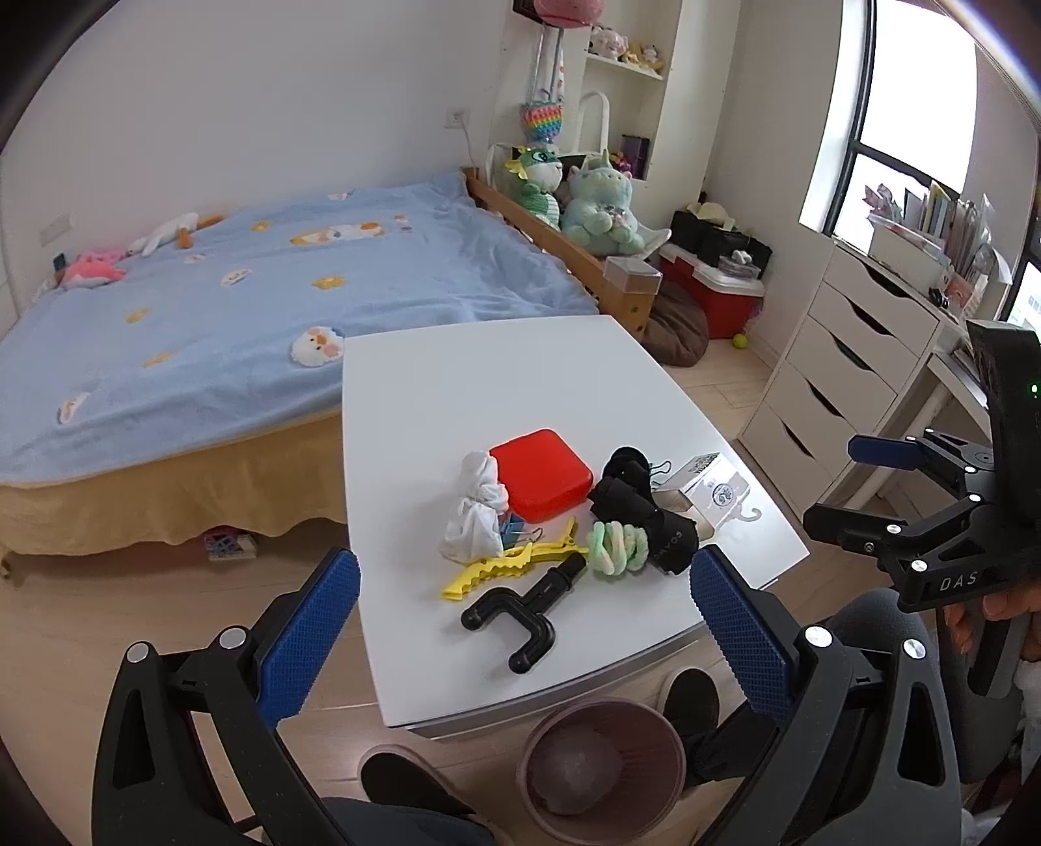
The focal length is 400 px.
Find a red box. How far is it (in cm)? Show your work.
Pixel: (542, 474)
Endpoints: (530, 433), (560, 515)
Apparent size = √((560 - 530)² + (515 - 433)²) = 87 px
Physical size ≈ 6.7 cm
Distance = focal length × physical size / apparent size = 400 × 6.7 / 87 = 30.8 cm
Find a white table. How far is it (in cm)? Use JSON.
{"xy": [482, 365], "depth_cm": 40.0}
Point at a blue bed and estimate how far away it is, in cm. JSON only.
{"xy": [248, 306], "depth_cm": 59.9}
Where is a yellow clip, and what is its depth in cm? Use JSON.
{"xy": [514, 567], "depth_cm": 23.8}
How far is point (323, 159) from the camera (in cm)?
102.6
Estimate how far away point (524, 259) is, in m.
0.70
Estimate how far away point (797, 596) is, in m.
0.76
